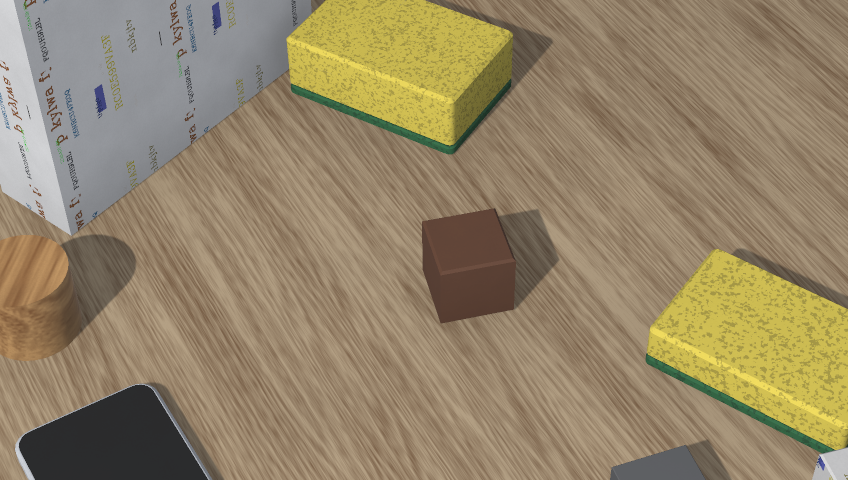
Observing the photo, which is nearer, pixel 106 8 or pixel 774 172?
pixel 106 8

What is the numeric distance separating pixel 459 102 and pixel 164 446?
25.5cm

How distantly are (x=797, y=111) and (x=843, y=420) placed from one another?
245 mm

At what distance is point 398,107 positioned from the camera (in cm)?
88.3

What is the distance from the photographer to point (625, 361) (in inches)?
30.81

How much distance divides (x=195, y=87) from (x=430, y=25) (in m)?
0.138

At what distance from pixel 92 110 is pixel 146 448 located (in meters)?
0.184

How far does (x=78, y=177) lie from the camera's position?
829 mm

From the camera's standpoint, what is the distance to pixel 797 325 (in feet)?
2.502

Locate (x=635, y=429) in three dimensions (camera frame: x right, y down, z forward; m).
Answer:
(0.100, 0.090, 0.754)

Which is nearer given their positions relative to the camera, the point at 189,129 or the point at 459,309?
the point at 459,309

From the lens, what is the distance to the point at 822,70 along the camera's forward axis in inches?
36.81

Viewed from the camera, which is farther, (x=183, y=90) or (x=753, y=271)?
(x=183, y=90)

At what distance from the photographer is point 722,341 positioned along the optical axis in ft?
2.481

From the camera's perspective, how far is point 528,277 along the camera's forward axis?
82.2cm

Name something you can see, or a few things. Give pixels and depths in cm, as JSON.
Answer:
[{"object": "sponge", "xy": [402, 67], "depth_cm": 87.8}]

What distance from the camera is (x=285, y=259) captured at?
833mm

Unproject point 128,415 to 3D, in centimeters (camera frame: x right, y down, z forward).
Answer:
(-14.0, 8.3, 75.2)
